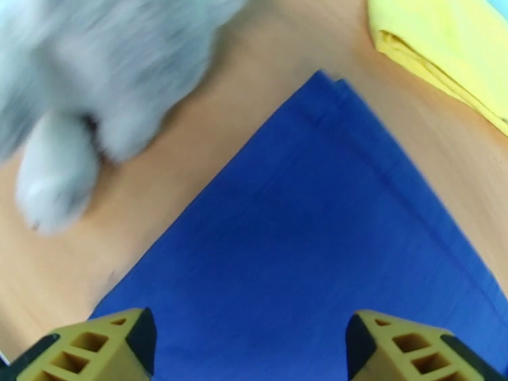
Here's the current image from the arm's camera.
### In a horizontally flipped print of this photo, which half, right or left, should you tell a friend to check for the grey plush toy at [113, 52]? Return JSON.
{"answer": "right"}

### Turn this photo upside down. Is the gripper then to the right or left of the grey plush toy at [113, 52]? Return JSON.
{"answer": "left"}

